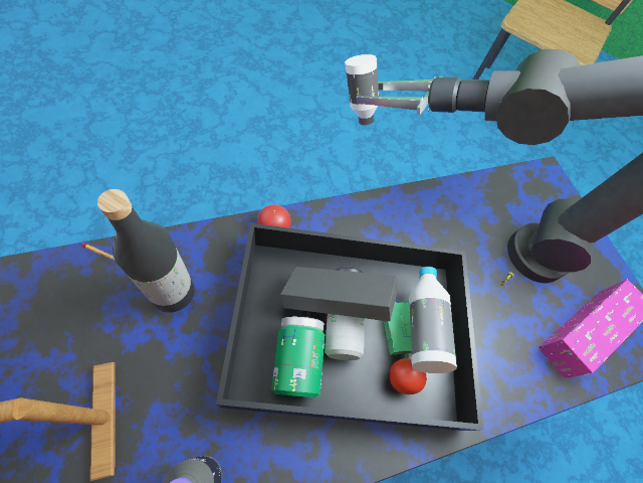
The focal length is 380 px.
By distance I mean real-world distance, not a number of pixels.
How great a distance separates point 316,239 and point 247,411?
309mm

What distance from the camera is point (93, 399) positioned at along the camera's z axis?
22.97 inches

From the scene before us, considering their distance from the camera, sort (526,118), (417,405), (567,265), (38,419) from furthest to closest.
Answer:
(567,265)
(417,405)
(526,118)
(38,419)

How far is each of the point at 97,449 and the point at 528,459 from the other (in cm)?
139.2

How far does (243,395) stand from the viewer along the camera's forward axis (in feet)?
2.04

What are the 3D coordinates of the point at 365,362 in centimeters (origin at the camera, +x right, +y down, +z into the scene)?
(7.7, 21.2, 66.9)

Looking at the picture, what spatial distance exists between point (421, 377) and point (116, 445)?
477mm

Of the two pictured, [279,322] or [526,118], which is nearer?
[526,118]

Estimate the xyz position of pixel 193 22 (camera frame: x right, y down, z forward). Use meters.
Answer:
(-0.717, -1.224, 2.140)

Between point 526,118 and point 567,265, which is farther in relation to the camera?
point 567,265

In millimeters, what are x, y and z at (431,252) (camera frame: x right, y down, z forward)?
(204, 20, 710)

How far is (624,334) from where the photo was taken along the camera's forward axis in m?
0.68

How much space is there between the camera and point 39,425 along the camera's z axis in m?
0.57

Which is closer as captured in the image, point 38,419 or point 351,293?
point 38,419

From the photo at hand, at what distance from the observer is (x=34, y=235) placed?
1.48m

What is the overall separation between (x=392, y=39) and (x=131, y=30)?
147.0cm

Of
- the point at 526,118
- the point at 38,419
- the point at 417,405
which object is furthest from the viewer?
the point at 417,405

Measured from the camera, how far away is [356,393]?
64.4 cm

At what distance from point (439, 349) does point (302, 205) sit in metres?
0.39

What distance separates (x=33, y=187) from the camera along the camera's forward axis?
1566 millimetres

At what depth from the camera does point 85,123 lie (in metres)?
1.74

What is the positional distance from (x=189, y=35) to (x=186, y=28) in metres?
0.06

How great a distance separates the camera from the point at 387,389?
2.144ft
